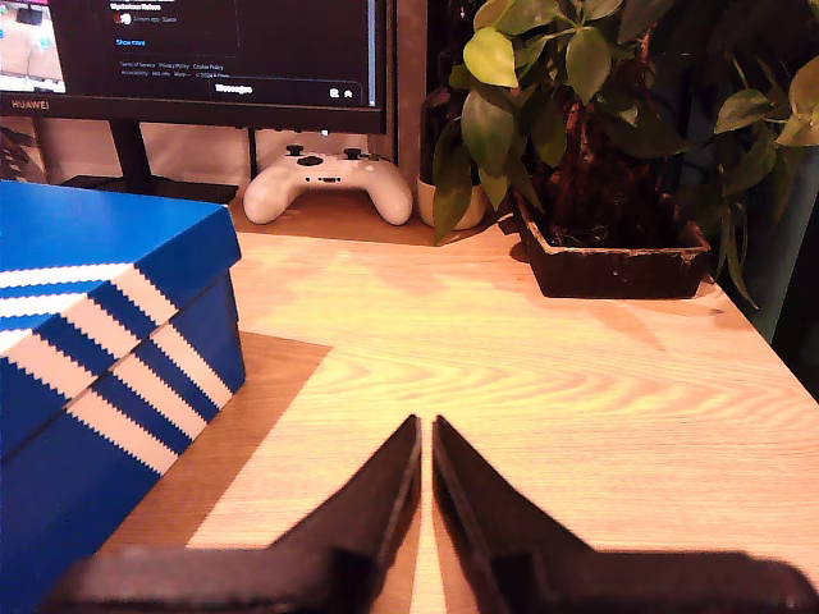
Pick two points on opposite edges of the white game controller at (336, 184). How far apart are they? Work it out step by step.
Actual span ≈ 15.0 cm
Opposite edges: (250, 183), (407, 185)
Span in pixels = √((407 - 250)² + (185 - 183)²) = 157 px
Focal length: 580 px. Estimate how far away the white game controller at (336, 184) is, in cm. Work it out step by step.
Depth = focal length × actual span / span in pixels = 580 × 15.0 / 157 = 55.4 cm
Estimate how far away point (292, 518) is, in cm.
27.4
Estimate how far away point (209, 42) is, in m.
0.418
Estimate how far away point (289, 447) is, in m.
0.312
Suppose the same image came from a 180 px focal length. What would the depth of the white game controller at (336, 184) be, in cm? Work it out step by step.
Depth = focal length × actual span / span in pixels = 180 × 15.0 / 157 = 17.2 cm
